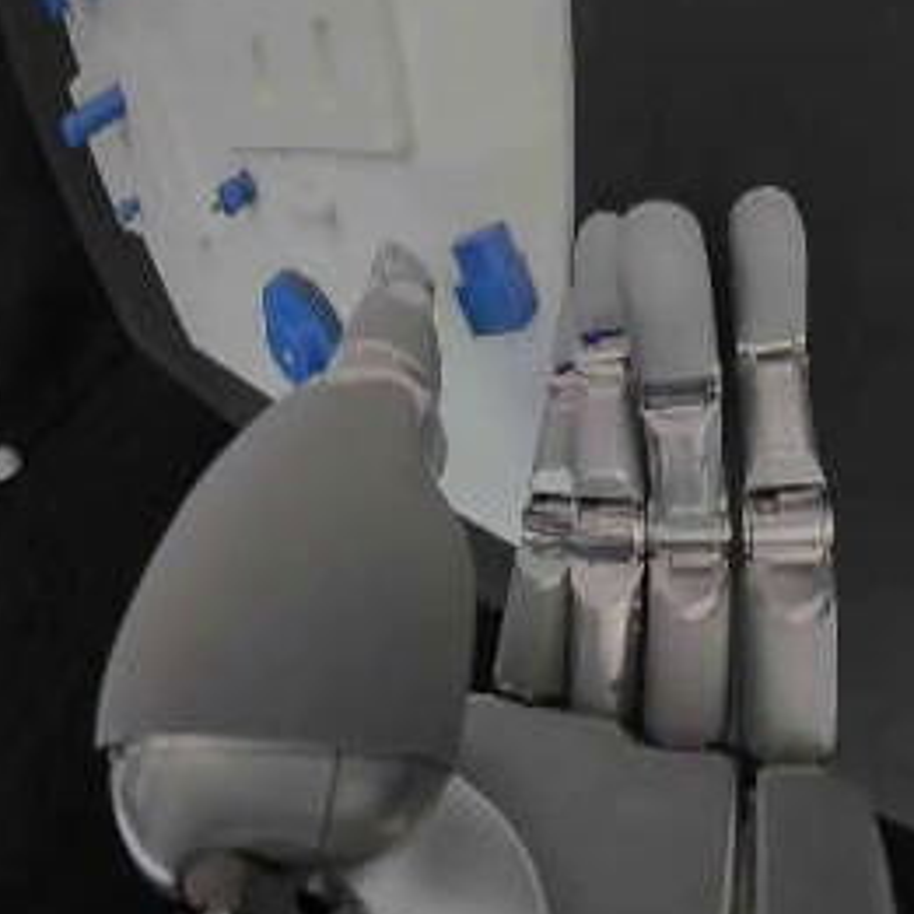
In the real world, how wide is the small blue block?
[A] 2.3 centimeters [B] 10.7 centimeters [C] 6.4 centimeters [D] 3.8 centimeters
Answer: A
